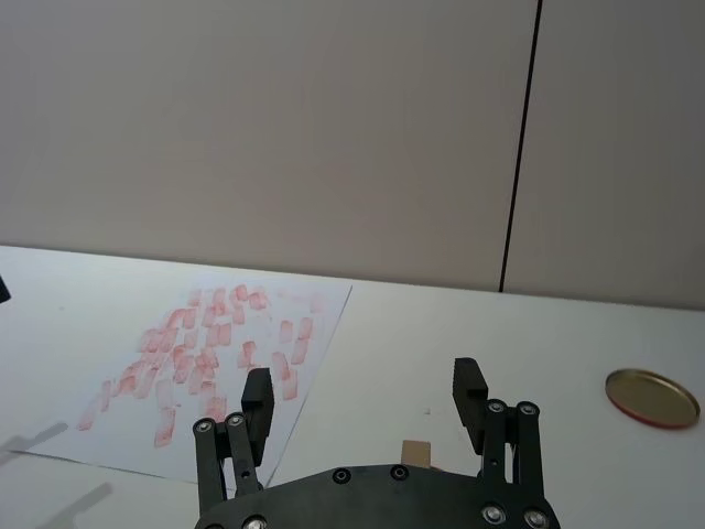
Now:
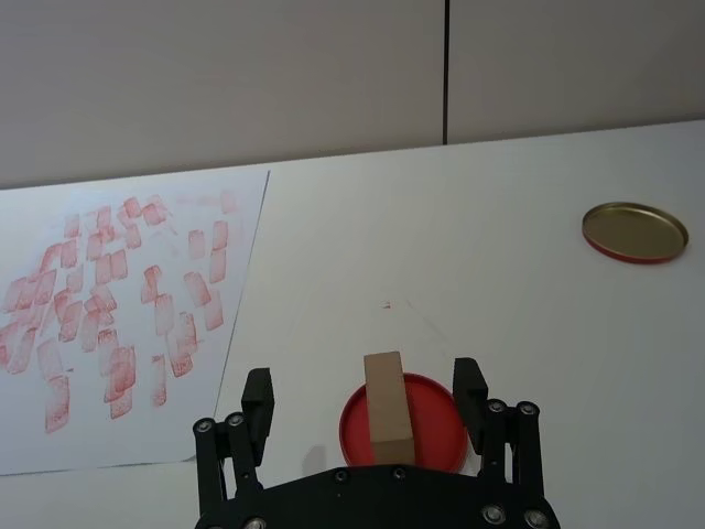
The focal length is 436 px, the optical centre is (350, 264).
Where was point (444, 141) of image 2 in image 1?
[500, 289]
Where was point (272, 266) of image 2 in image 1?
[342, 361]
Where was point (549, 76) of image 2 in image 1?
[594, 254]
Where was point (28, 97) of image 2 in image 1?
[193, 200]
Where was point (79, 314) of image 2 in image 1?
[190, 365]
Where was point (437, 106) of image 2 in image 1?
[497, 261]
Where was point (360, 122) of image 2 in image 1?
[432, 262]
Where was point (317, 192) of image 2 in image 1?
[388, 310]
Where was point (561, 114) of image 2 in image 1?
[604, 286]
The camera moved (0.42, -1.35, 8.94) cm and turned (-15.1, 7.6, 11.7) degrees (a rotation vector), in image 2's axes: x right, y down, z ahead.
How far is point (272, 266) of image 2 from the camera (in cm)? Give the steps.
Match in image 1: (342, 361)
Lens distortion: small
Without the rotation = (342, 361) rotated by (15.1, -7.6, -11.7) degrees = (293, 251)
Parallax in x = 293 − 272 = 21 px
Pixels from centre = 293 − 350 = -57 px
Depth = (focal length × move right − pixels from centre × move ahead) ÷ parallax = (436 × 0.42 − (-57) × 8.94) ÷ 21 = (183.12 − (-509.58)) ÷ 21 = 692.7 ÷ 21 = 33.0 cm
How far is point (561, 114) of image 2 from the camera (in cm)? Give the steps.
Match in image 1: (604, 286)
Lens distortion: small
Without the rotation = (604, 286) rotated by (15.1, -7.6, -11.7) degrees = (527, 127)
Parallax in x = 527 − 561 = -34 px
Pixels from centre = 527 − 350 = 177 px
Depth = (focal length × move right − pixels from centre × move ahead) ÷ parallax = (436 × 0.42 − 177 × 8.94) ÷ (-34) = (183.12 − 1582.38) ÷ (-34) = -1399.26 ÷ (-34) = 41.2 cm
